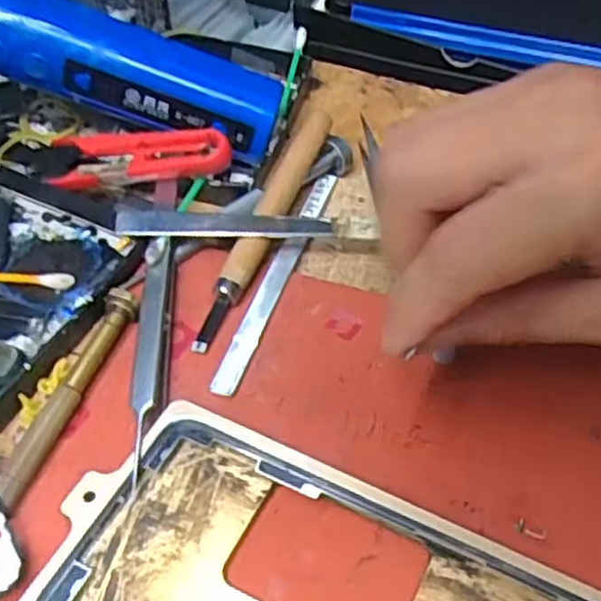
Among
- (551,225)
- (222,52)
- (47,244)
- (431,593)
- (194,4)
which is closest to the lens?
(551,225)

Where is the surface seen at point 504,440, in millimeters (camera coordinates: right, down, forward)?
(70, 48, 242)

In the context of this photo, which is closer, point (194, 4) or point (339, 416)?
point (339, 416)

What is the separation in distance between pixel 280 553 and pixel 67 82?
0.209m

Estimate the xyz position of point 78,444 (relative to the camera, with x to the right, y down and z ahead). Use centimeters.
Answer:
(-7.3, 4.8, 24.3)

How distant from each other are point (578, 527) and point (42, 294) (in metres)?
0.210

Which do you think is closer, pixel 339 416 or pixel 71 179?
pixel 339 416

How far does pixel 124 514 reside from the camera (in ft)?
0.735

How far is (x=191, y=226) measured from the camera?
287mm

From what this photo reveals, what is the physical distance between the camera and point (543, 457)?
0.237 m

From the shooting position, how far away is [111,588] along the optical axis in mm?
210

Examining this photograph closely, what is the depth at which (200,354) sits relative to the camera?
10.49 inches

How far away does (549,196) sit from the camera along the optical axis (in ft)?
0.583

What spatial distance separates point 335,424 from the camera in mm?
247

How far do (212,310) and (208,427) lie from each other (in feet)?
0.177

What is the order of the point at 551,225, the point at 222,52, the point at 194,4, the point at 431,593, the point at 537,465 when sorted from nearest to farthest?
the point at 551,225, the point at 431,593, the point at 537,465, the point at 222,52, the point at 194,4

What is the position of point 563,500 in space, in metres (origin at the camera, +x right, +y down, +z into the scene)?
(0.086, 0.065, 0.228)

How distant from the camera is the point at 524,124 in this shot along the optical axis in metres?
0.188

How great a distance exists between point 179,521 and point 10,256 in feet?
0.444

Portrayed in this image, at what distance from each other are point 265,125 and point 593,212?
0.178 m

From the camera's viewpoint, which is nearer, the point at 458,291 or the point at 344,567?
the point at 458,291

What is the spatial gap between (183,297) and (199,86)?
0.094 metres

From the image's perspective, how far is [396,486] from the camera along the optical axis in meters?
0.232
